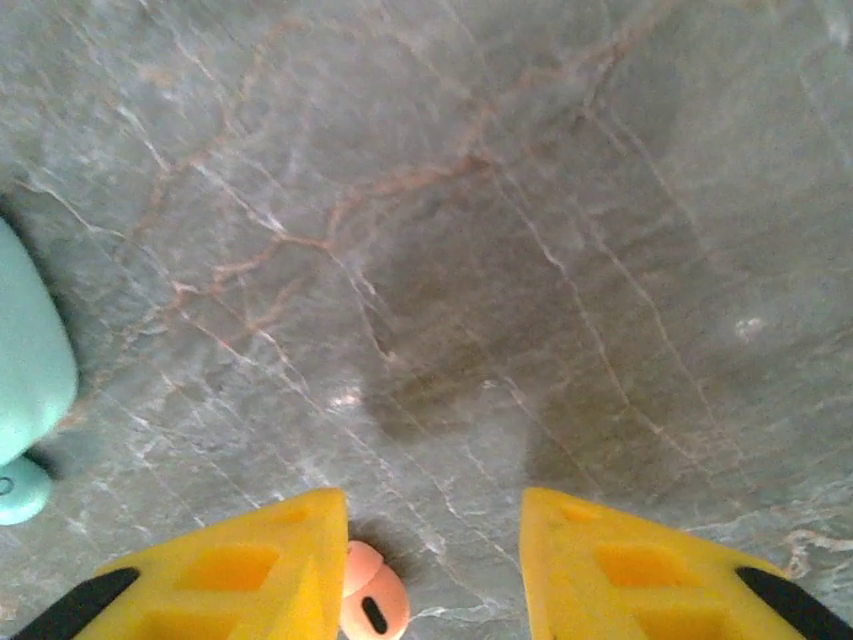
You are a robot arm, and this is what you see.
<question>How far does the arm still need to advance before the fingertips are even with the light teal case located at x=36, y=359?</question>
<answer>1.8 cm from the fingertips.</answer>
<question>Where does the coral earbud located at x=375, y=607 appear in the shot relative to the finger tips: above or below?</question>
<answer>In the shot, the coral earbud located at x=375, y=607 is below the finger tips.</answer>
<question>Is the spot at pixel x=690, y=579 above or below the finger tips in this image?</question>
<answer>In the image, the spot at pixel x=690, y=579 is below the finger tips.</answer>
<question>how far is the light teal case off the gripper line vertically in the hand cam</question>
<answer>Move 2.1 cm up.</answer>
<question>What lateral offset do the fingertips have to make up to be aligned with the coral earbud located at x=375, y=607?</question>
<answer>That's 1.2 cm left.</answer>
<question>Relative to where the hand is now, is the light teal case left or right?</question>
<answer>Left, no doubt.</answer>
